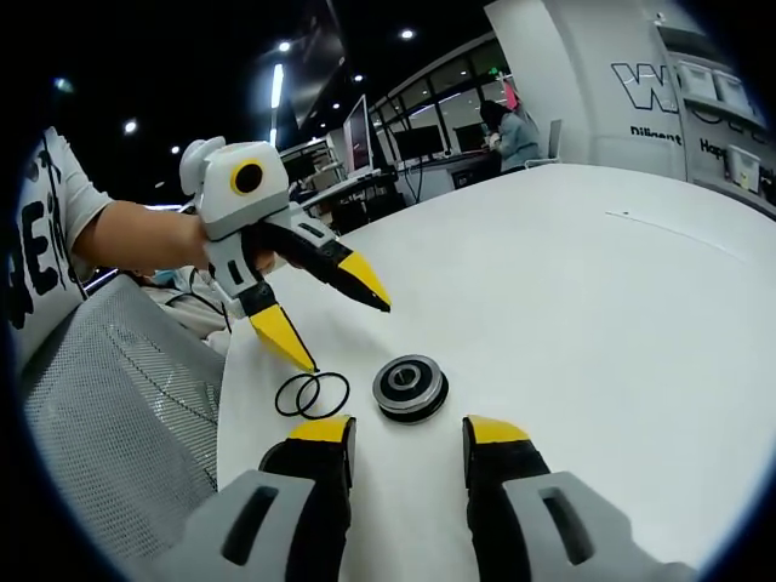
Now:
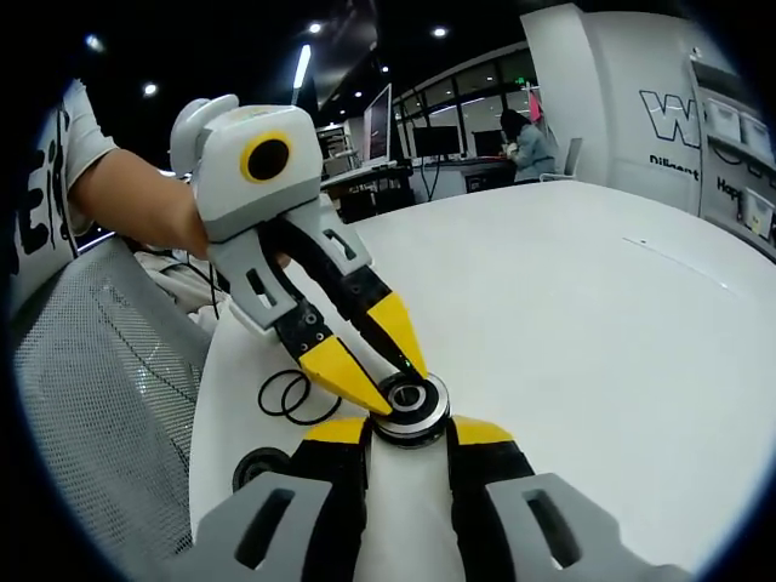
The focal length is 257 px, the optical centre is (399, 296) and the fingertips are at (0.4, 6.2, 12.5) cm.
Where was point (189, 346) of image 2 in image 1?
[204, 370]
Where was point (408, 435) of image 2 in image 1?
[407, 409]
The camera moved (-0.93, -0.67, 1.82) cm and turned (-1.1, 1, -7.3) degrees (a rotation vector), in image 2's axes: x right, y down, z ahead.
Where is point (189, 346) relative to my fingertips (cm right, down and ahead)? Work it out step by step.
In image 1: (204, 370)
Lens distortion: too large to triangulate
Depth by eye ≈ 21.7 cm
Right of the camera ≈ -24.0 cm
Down from the camera ≈ 5.6 cm
Offset = (right, down, depth) - fingertips = (-24.0, 5.6, 21.7) - (0.4, 6.2, 12.5) = (-24.4, -0.6, 9.2) cm
Between the fingers? no
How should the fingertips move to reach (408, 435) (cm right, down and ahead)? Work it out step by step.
In image 1: (407, 409)
Lens distortion: too large to triangulate
Depth by eye ≈ 10.8 cm
Right of the camera ≈ 0.5 cm
Down from the camera ≈ 6.5 cm
Offset = (right, down, depth) - fingertips = (0.5, 6.5, 10.8) - (0.4, 6.2, 12.5) = (0.1, 0.3, -1.7) cm
Between the fingers? yes
